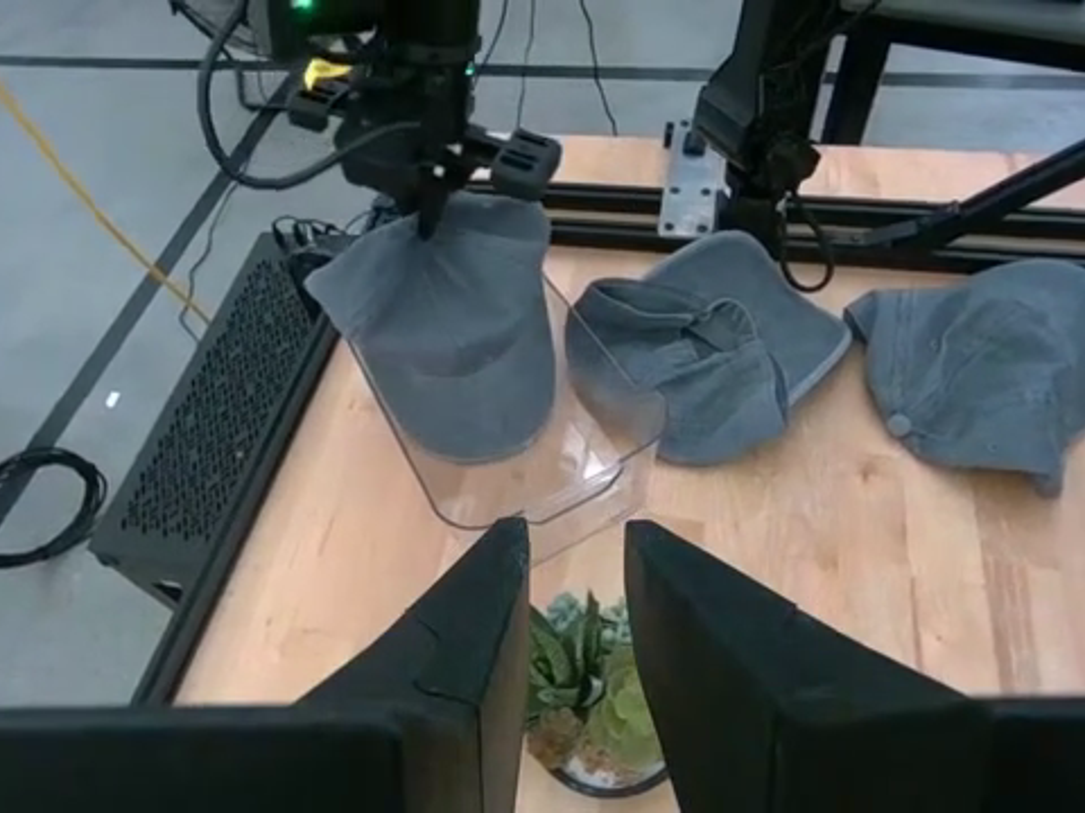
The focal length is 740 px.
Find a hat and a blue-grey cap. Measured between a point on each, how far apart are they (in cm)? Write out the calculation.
Hat: pixel (1002, 351), depth ~ 54.8 cm
Blue-grey cap: pixel (715, 337), depth ~ 62.0 cm
Offset in the image plane ~ 19.8 cm
Depth offset = 62.0 - 54.8 = 7.2 cm
Total distance = sqrt(offset in the image plane**2 + depth offset**2) = sqrt(19.8**2 + 7.2**2) = 21.1 cm
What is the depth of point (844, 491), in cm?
54.6
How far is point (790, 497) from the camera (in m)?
0.548
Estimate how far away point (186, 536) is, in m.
0.919
